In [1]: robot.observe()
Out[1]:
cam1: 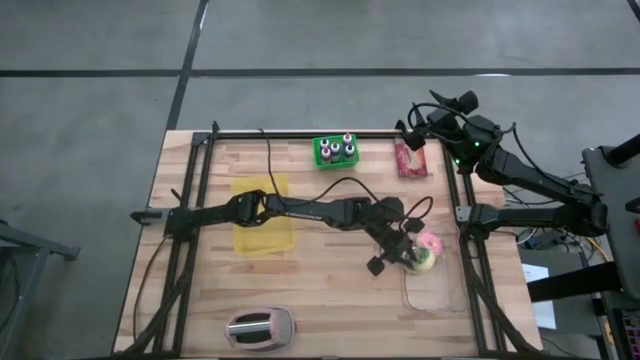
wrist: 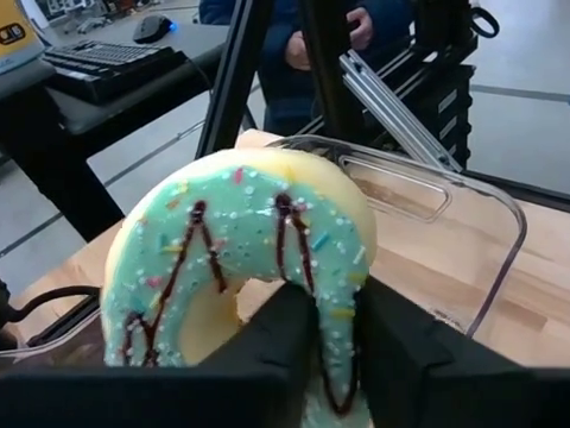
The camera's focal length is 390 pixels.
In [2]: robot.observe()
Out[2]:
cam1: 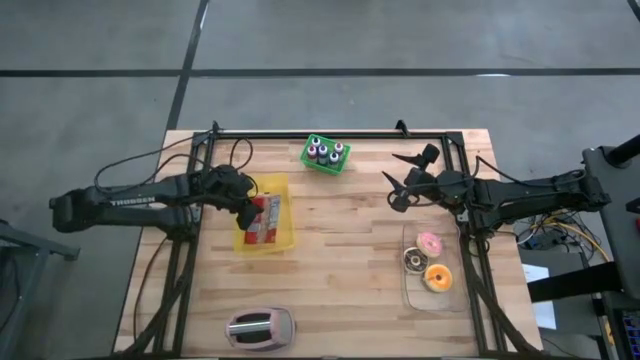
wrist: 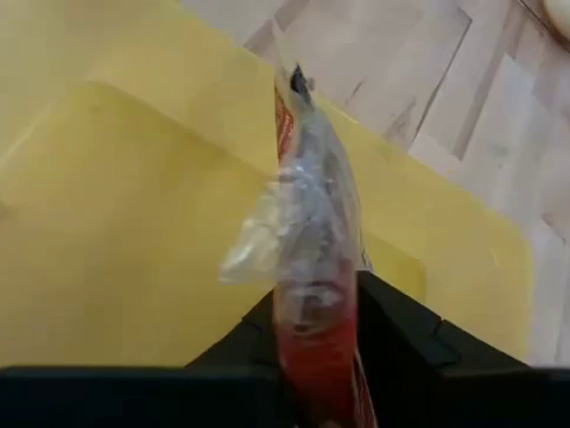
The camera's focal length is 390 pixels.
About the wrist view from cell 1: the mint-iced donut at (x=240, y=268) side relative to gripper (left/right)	left
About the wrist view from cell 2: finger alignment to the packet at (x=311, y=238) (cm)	0.7 left; 2.8 up
